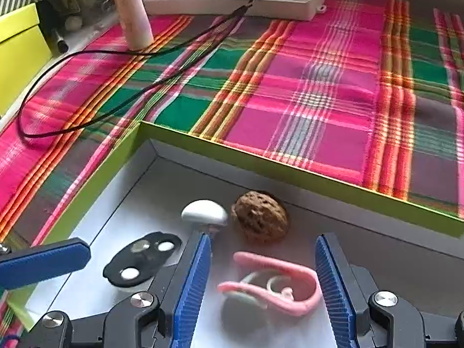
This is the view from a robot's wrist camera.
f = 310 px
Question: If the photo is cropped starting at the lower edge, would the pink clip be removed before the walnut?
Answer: Yes

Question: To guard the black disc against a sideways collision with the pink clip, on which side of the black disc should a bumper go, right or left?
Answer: Right

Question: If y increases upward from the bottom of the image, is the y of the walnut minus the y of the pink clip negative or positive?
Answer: Positive

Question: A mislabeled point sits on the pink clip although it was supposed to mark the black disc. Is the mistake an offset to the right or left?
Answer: Right

